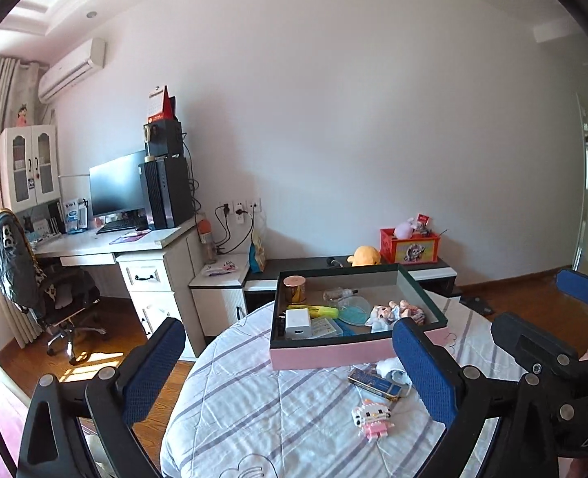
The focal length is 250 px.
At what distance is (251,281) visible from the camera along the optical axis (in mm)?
1306

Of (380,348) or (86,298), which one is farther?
(86,298)

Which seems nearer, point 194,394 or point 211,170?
point 194,394

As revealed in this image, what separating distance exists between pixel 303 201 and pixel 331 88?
716mm

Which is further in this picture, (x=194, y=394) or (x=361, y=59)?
(x=361, y=59)

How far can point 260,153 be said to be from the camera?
4.591 ft

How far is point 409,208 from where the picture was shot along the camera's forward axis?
58.02 inches

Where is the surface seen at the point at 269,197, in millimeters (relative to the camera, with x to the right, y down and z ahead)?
(-144, -245, 1473)

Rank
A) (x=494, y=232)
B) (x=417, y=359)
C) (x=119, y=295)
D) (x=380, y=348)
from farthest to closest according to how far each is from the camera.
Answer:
(x=119, y=295) → (x=494, y=232) → (x=380, y=348) → (x=417, y=359)

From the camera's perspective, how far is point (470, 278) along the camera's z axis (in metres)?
1.612

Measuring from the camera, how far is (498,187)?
140.4 cm

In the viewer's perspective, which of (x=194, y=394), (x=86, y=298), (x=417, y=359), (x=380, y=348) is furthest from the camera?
(x=86, y=298)

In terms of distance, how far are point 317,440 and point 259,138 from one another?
4.697 feet

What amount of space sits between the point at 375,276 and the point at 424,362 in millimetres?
494

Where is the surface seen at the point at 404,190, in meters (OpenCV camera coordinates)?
(0.692, -0.306, 1.443)

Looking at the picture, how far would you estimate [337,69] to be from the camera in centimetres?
125.1

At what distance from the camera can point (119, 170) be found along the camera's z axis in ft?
4.152

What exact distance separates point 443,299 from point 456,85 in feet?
5.330

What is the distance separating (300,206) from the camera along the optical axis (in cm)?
148.6

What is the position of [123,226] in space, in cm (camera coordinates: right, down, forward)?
(-106.8, -8.6, 131.7)

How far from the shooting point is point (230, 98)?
4.291 ft

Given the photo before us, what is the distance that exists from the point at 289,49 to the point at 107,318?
7.738ft

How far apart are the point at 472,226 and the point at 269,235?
1453mm
